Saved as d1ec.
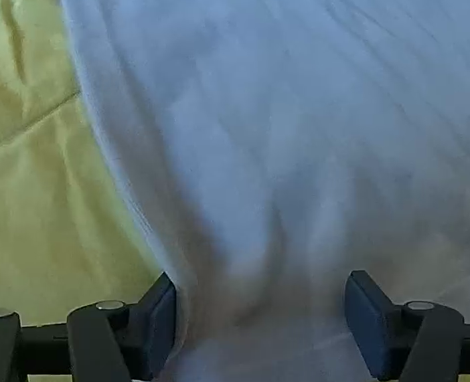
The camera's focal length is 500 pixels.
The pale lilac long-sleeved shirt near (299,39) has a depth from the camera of 0.24 m.
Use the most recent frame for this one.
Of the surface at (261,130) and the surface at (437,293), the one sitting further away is the surface at (261,130).
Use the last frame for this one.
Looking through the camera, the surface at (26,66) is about 0.20 m away.
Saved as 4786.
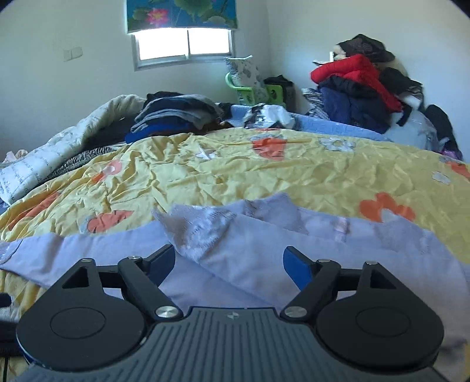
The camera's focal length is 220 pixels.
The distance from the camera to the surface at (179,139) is 0.58 m.
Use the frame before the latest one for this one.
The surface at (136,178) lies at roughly 0.18 m from the camera.
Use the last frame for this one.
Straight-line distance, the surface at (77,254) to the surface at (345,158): 0.52 m.
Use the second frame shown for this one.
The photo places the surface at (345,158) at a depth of 0.43 m.
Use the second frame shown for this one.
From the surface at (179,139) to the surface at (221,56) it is 1.94 m.
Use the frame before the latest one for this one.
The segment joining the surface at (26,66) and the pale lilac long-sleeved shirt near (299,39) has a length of 0.13 m.
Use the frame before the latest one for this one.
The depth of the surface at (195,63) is 0.21 m.
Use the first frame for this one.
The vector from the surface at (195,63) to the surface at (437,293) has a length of 0.14 m.
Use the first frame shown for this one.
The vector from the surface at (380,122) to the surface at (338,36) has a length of 0.06 m.
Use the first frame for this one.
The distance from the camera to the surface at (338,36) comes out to 0.24 m.
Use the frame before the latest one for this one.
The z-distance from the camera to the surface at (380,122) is 0.21 m.
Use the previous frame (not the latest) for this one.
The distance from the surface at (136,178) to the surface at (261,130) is 0.05 m.
